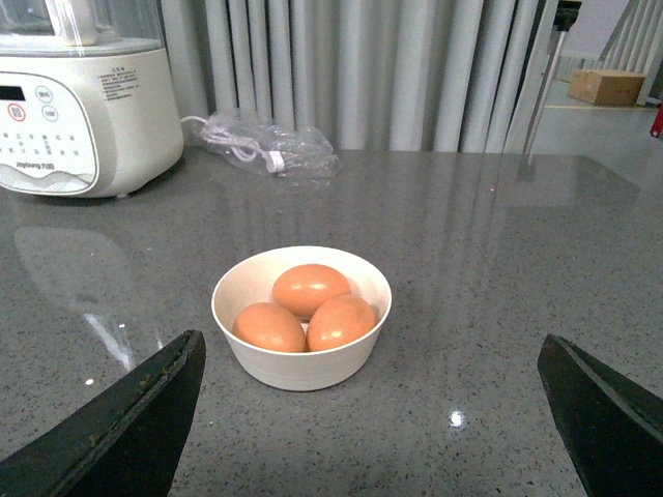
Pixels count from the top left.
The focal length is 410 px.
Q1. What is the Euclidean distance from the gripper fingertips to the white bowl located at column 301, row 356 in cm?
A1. 13

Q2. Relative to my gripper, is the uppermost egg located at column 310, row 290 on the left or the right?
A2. left

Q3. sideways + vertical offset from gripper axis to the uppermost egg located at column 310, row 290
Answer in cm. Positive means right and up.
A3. (-2, -10)

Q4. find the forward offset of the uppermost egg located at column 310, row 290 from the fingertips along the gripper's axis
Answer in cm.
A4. 16

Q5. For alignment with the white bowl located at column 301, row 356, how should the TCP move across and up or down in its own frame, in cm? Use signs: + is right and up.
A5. (-2, -9)

